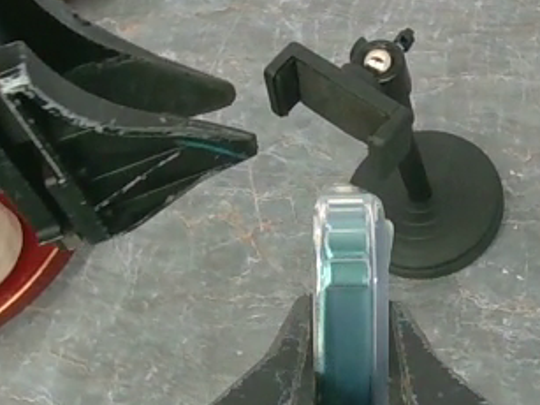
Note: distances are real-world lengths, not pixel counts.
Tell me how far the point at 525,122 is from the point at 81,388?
377 mm

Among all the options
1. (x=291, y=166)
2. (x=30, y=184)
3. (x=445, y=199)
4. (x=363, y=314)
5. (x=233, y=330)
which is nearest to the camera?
(x=363, y=314)

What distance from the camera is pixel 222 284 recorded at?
514mm

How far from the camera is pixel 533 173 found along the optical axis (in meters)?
0.468

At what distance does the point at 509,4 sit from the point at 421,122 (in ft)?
0.417

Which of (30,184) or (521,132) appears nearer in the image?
(30,184)

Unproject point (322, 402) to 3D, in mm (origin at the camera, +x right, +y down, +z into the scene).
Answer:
(7, 28, 95)

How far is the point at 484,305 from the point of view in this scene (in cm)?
44.0

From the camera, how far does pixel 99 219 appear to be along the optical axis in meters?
0.307

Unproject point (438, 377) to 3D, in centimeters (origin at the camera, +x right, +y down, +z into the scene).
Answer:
(2.4, 2.5, 9.7)

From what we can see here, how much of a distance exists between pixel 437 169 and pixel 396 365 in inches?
15.36

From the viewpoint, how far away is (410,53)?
1.799 ft

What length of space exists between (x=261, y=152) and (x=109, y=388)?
0.683 feet

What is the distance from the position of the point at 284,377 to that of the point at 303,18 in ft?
1.757

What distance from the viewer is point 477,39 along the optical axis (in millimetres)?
533

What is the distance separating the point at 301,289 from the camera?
49.0 cm

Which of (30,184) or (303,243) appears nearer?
(30,184)

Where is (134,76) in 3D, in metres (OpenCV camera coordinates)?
(-0.060, -0.057, 0.325)

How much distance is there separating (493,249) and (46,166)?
29.8cm

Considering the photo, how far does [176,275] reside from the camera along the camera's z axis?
531 mm

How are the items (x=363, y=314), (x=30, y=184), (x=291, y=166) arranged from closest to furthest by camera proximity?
(x=363, y=314)
(x=30, y=184)
(x=291, y=166)

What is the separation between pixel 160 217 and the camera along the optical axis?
0.559 metres

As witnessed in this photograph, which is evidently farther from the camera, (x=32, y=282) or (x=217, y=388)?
(x=32, y=282)
